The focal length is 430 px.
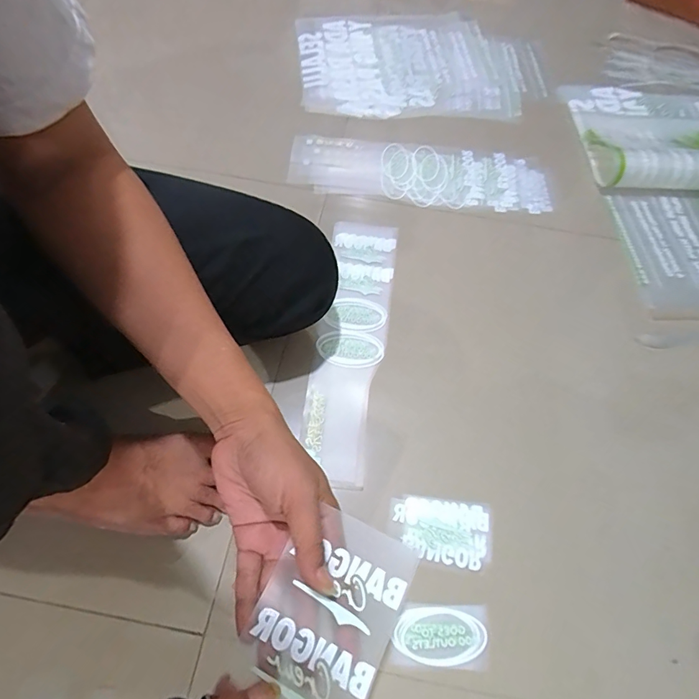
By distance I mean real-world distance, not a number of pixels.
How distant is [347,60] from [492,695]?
3.221 ft

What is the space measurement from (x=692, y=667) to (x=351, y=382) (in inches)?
17.29

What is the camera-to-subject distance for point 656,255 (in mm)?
640

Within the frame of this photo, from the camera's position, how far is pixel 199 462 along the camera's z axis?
0.462 meters

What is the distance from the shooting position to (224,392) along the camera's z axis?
1.109ft

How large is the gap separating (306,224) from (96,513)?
36.7 cm

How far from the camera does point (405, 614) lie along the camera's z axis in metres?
0.427

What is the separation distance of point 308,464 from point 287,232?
10.40 inches

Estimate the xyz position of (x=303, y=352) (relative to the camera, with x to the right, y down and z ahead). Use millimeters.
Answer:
(-60, 4, 561)

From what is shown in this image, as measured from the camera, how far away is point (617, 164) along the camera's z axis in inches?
26.18

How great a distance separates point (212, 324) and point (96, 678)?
35.5cm

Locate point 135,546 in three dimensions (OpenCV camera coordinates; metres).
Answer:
(-0.223, 0.206, 0.450)

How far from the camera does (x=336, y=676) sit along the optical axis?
27.9cm

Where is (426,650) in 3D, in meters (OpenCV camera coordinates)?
(0.074, 0.289, 0.413)

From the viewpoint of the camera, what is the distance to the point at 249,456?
0.317 m

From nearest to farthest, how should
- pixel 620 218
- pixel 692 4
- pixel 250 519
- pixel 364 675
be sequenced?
pixel 364 675 → pixel 250 519 → pixel 620 218 → pixel 692 4

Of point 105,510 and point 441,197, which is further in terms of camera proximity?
point 441,197

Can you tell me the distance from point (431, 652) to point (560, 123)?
0.825m

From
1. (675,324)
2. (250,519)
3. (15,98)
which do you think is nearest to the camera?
(15,98)

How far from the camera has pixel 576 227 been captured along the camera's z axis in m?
0.660

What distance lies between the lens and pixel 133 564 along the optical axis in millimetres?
443

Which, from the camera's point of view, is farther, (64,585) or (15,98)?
(64,585)

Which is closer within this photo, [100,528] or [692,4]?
[100,528]
